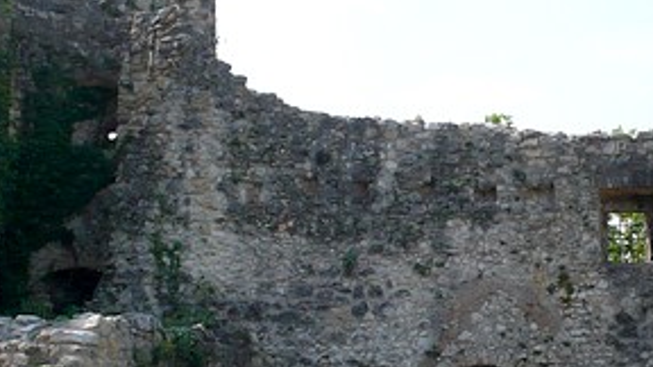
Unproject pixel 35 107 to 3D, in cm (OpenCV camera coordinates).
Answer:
(-503, -130, 2127)

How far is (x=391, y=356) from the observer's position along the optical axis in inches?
757

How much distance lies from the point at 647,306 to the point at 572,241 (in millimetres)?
1683

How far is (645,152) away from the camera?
19450 millimetres

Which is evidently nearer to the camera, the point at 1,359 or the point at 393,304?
the point at 1,359

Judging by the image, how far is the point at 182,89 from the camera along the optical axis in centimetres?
2002

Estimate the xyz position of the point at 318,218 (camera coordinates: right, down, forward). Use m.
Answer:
(-0.12, 0.61, 20.02)

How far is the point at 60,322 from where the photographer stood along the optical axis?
50.7ft

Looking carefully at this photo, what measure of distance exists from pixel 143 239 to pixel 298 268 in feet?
8.42

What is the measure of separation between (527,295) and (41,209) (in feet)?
27.5

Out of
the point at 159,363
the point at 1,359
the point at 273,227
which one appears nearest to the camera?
the point at 1,359

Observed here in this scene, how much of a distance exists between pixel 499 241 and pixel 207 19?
6.21 m

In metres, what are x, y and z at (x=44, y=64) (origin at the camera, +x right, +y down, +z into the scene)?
(-4.93, -2.08, 21.56)

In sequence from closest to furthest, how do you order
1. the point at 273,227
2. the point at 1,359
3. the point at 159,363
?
1. the point at 1,359
2. the point at 159,363
3. the point at 273,227

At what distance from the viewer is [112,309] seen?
19.5m

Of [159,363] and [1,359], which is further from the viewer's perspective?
[159,363]

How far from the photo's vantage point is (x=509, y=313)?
19.2 m

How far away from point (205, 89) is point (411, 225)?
4139 millimetres

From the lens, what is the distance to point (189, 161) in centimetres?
1977

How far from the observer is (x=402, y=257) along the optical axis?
64.5 feet

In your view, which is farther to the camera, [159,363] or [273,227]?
[273,227]

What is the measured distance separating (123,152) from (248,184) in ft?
7.28

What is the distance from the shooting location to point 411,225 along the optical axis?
19.8 m
